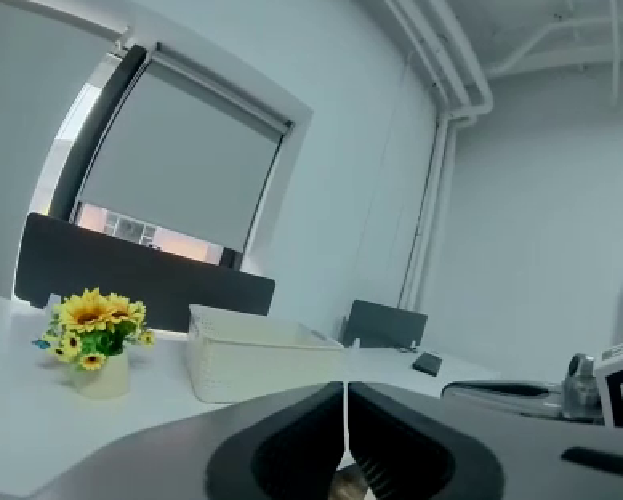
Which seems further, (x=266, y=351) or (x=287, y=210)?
(x=287, y=210)

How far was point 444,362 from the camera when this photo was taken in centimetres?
119.3

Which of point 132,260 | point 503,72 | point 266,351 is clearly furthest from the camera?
point 503,72

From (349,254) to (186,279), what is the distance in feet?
2.58

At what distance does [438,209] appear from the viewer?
67.06 inches

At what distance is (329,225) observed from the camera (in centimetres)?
113.2

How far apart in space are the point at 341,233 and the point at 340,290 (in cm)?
29.4

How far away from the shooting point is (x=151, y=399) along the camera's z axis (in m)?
0.36

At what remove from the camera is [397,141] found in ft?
4.68

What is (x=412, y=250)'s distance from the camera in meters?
1.60

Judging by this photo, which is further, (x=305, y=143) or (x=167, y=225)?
(x=305, y=143)

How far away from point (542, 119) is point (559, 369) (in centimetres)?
190.0

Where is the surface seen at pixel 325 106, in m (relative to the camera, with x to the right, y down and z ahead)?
(0.055, -0.680, 1.063)

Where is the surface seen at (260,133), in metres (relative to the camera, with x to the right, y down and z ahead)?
(-0.249, -0.548, 1.095)

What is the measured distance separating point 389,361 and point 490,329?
0.86 m

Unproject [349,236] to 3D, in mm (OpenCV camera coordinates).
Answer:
(194, -71, 1222)

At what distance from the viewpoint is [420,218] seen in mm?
1634

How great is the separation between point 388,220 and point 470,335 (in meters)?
0.99

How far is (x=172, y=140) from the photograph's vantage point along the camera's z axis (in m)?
0.88

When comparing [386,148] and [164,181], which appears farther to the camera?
[386,148]

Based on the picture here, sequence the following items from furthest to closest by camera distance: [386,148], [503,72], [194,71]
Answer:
[503,72]
[386,148]
[194,71]

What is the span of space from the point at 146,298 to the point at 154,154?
559mm

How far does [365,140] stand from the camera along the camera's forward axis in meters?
1.24
